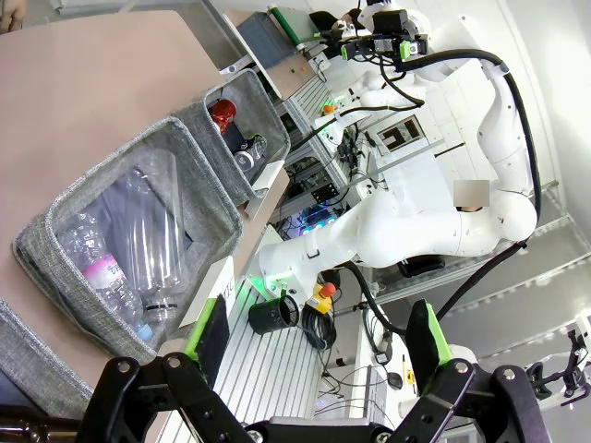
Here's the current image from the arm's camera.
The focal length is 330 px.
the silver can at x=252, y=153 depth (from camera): 75.7 cm
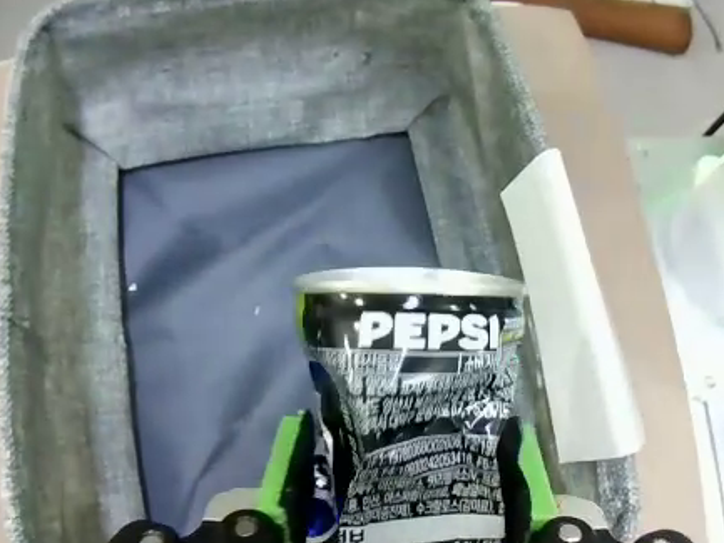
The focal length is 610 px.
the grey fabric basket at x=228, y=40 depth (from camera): 29.0 cm
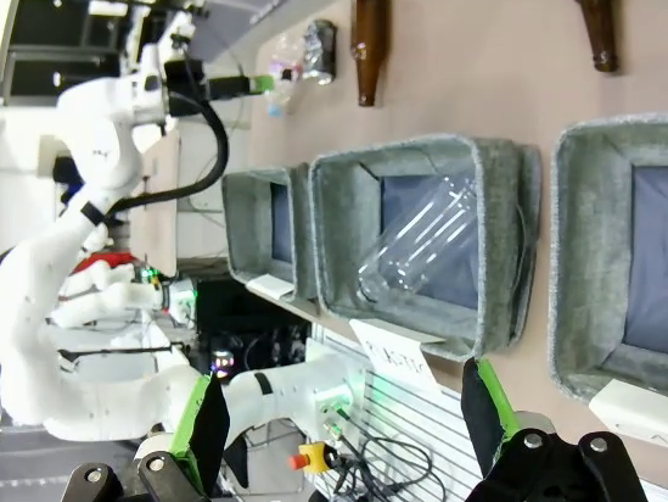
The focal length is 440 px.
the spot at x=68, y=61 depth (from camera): 435.2 cm
